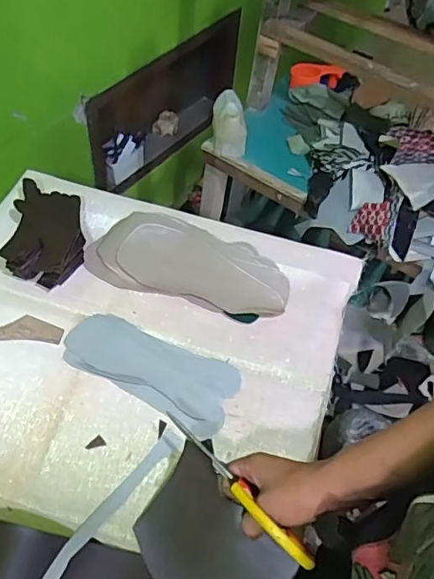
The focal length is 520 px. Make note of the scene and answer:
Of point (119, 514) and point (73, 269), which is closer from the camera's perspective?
point (119, 514)

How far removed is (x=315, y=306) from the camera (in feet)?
2.617

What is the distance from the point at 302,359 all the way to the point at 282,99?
719 mm

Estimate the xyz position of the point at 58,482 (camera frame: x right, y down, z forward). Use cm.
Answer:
(-19.4, 23.6, 63.6)

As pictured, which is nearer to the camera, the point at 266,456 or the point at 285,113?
the point at 266,456

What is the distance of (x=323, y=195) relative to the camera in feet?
3.412

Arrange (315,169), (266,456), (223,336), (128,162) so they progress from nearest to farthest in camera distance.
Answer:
(266,456) < (223,336) < (315,169) < (128,162)

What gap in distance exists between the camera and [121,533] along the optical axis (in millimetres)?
609

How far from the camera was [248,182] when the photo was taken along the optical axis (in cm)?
113.1

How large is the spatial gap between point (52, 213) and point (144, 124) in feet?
2.930

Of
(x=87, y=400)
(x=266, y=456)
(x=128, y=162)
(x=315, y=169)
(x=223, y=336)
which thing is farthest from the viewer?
(x=128, y=162)

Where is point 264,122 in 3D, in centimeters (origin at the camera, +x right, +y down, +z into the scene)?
(11.0, -39.1, 120.0)

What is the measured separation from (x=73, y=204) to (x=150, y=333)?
249mm

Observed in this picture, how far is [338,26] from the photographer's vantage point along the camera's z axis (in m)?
1.071

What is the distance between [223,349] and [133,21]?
925 mm

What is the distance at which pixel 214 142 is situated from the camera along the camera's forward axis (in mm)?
1116

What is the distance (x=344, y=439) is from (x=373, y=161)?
637 millimetres

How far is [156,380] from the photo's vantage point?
716mm

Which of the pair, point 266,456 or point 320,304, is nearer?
point 266,456

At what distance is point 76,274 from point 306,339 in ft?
1.191

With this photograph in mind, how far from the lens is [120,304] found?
0.779 metres

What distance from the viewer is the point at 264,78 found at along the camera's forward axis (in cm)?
114.8

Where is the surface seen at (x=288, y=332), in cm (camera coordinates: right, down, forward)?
(10.4, 6.3, 77.4)
